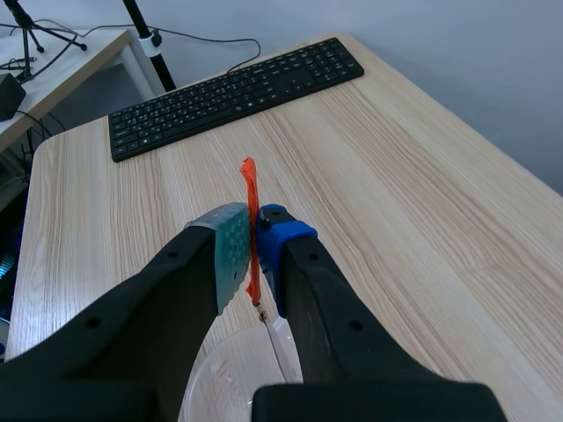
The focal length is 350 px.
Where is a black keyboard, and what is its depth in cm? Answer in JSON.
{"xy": [233, 83], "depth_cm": 58.1}
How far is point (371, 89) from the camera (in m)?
0.535
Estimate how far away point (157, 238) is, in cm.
42.1
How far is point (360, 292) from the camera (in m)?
0.337
